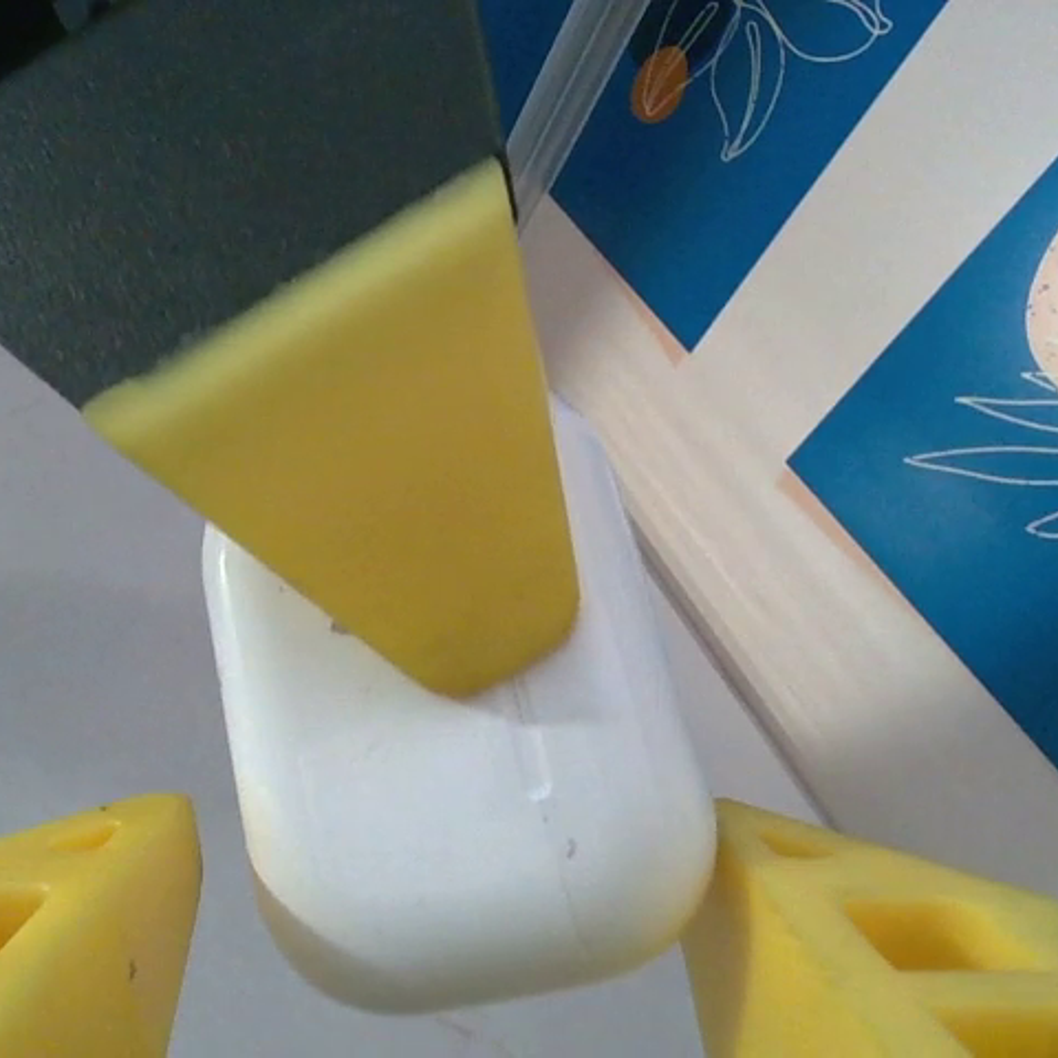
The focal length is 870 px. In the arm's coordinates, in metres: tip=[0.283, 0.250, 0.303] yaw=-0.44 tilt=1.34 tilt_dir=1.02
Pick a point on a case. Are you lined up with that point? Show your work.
Case: pixel (389, 752)
Going straight down, the gripper lands at: (438, 838)
Error right in the picture ≈ -0.013 m
Error up in the picture ≈ -0.003 m
Picture right, in the arm's axes = (cos(yaw), sin(yaw)) = (cos(-0.44), sin(-0.44)) = (0.905, -0.426)
Picture up, in the arm's axes = (-sin(yaw), cos(yaw)) = (0.426, 0.905)
Move = error right × picture right + error up × picture up = -0.013 × (0.905, -0.426) + (-0.003) × (0.426, 0.905) = (-0.013, 0.003) m
New position = tip + move = (0.283, 0.250) + (-0.013, 0.003) = (0.270, 0.253) m
Length of the move = √((-0.013)² + 0.003²) = 0.013 m
Lined up (within 0.02 m)? 0.013 < 0.02, so yes
